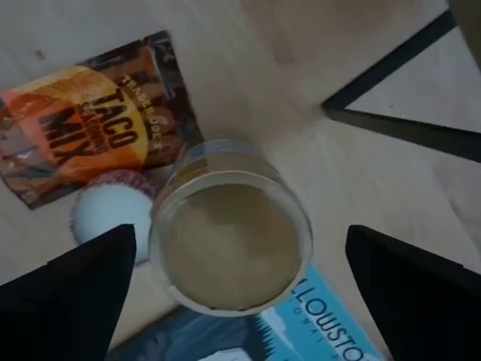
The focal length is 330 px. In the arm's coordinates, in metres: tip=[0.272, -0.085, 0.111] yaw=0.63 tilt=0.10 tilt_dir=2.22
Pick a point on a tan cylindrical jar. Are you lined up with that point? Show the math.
Tan cylindrical jar: at (228, 226)
Going straight down, the gripper lands at: (241, 230)
Offset right in the picture ≈ -0.004 m
Offset up in the picture ≈ 0.002 m
Picture right, in the arm's axes = (cos(yaw), sin(yaw)) = (cos(0.63), sin(0.63)) = (0.808, 0.589)
Picture up, in the arm's axes = (-sin(yaw), cos(yaw)) = (-0.589, 0.808)
Move = offset right * picture right + offset up * picture up = -0.004 * (0.808, 0.589) + 0.002 * (-0.589, 0.808) = (-0.004, -0.001) m
Goal = tip + move = (0.272, -0.085) + (-0.004, -0.001) = (0.268, -0.086) m
Length of the move = sqrt((-0.004)^2 + (-0.001)^2) = 0.004 m
Lined up (within 0.02 m)? 0.004 < 0.02, so yes
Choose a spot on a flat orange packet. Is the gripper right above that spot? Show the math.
Flat orange packet: at (83, 115)
Going straight down, the gripper lands at: (241, 230)
Offset right in the picture ≈ -0.089 m
Offset up in the picture ≈ 0.034 m
Picture right, in the arm's axes = (cos(yaw), sin(yaw)) = (cos(0.63), sin(0.63)) = (0.808, 0.589)
Picture up, in the arm's axes = (-sin(yaw), cos(yaw)) = (-0.589, 0.808)
Move = offset right * picture right + offset up * picture up = -0.089 * (0.808, 0.589) + 0.034 * (-0.589, 0.808) = (-0.092, -0.025) m
Goal = tip + move = (0.272, -0.085) + (-0.092, -0.025) = (0.180, -0.110) m
Length of the move = sqrt((-0.092)^2 + (-0.025)^2) = 0.095 m
Lined up (within 0.02 m)? 0.095 >= 0.02, so no
